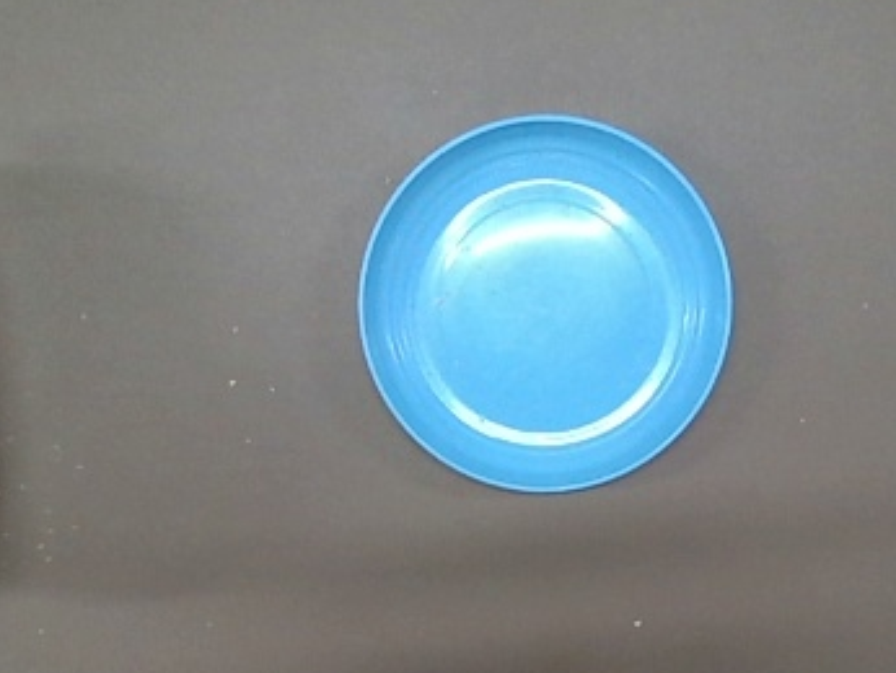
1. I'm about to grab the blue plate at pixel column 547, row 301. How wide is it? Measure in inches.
7.8in.
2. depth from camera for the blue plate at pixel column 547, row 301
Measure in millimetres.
549mm.
